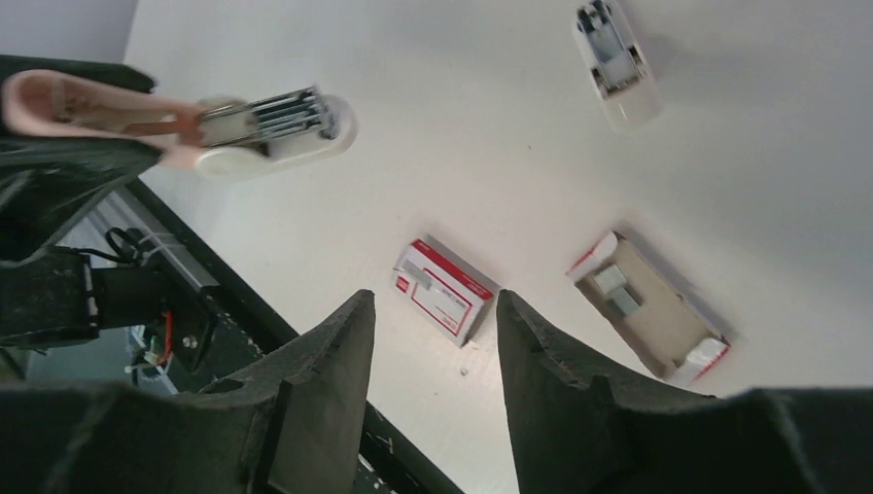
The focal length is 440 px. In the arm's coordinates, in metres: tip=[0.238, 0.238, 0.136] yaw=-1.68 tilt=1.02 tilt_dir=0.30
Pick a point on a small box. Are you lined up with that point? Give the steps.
Small box: pixel (441, 283)
Where the gripper would land if lowered straight down: (557, 277)
Error right in the picture ≈ -0.070 m
Error up in the picture ≈ -0.006 m
Picture right, in the arm's axes = (cos(yaw), sin(yaw)) = (cos(-1.68), sin(-1.68)) = (-0.109, -0.994)
Picture up, in the arm's axes = (-sin(yaw), cos(yaw)) = (0.994, -0.109)
Move = error right × picture right + error up × picture up = -0.070 × (-0.109, -0.994) + (-0.006) × (0.994, -0.109) = (0.002, 0.070) m
New position = tip + move = (0.238, 0.238) + (0.002, 0.070) = (0.240, 0.308) m
Length of the move = √(0.002² + 0.070²) = 0.070 m
Lined up (within 0.02 m)? 0.070 ≥ 0.02, so no
